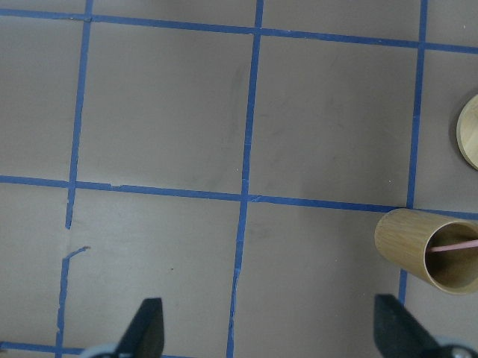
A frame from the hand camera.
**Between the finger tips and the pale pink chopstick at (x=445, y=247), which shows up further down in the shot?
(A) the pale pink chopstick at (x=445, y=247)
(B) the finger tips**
B

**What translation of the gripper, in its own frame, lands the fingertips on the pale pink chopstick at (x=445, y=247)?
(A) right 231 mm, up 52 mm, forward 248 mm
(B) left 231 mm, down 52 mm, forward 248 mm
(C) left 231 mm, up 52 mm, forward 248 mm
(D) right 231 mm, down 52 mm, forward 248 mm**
D

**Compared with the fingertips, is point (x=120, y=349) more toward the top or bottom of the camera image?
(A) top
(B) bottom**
B

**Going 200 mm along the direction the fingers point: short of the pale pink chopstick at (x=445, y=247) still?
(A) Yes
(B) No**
A

